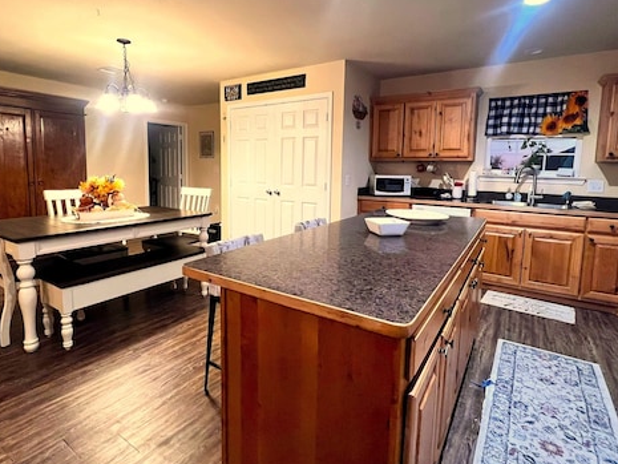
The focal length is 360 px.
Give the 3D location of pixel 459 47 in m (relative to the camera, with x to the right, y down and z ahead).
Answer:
(1.40, -1.74, 3.27)

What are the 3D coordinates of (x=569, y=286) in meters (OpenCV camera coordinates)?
(2.32, 0.47, 3.32)

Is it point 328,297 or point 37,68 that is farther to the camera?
point 37,68

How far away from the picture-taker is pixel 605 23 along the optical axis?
2707mm

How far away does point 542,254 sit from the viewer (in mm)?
3377

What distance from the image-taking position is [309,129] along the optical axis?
4055 mm

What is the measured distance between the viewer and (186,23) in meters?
2.73

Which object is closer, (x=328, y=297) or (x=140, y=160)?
(x=328, y=297)

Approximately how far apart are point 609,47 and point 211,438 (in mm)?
4451

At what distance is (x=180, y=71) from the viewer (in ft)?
13.8

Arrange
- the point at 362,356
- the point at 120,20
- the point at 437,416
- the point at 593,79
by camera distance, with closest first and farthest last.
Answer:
the point at 362,356
the point at 437,416
the point at 120,20
the point at 593,79

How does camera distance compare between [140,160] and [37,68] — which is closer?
[37,68]

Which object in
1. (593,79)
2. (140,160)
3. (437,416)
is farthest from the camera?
(140,160)

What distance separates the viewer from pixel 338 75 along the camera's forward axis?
12.4ft

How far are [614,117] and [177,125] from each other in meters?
6.36

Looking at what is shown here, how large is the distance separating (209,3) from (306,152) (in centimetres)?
198

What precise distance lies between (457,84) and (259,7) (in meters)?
2.65

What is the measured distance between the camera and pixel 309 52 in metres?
3.46

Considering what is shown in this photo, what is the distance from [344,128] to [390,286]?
10.0 ft

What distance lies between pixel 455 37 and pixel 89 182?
3337 millimetres

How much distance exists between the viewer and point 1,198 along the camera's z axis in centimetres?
395

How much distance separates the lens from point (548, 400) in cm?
205

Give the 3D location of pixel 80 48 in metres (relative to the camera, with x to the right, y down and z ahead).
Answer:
(-2.25, -1.81, 3.33)
